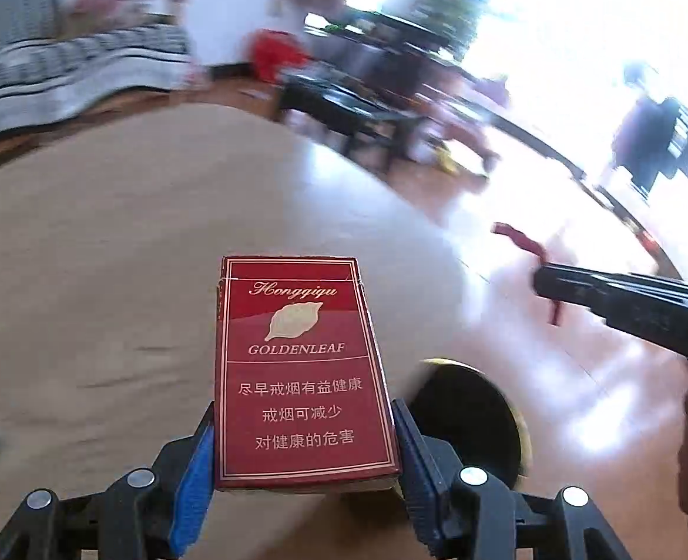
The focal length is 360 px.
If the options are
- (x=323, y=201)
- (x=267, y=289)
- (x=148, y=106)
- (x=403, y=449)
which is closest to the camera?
(x=403, y=449)

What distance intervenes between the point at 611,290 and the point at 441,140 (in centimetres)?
157.4

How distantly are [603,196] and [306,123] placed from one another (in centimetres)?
245.9

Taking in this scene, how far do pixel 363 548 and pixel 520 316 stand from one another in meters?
0.865

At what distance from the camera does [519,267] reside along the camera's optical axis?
50.89 inches

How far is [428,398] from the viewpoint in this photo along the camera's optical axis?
0.587 metres

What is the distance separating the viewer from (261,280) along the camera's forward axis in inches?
5.19

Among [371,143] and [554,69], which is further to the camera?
[554,69]

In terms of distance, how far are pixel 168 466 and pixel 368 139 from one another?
1.264m

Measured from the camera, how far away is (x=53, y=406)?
159 millimetres

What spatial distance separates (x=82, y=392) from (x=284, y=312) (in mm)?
158

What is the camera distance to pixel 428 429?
64.1cm

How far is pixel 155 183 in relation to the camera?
1.088 feet

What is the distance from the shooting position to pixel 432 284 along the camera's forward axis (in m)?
0.332

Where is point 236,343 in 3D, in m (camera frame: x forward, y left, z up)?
(0.114, 0.035, -0.021)

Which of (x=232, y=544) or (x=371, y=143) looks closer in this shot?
(x=232, y=544)

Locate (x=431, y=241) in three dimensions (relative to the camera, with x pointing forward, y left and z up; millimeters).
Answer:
(382, -95, 42)

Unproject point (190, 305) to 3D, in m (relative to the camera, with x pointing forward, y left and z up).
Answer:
(0.243, 0.110, -0.017)

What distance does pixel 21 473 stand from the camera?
12.2cm

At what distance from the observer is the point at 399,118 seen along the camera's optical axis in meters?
1.227

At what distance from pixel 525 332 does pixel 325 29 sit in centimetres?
231.5

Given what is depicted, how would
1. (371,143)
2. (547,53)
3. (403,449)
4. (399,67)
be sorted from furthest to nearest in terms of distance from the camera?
1. (547,53)
2. (399,67)
3. (371,143)
4. (403,449)
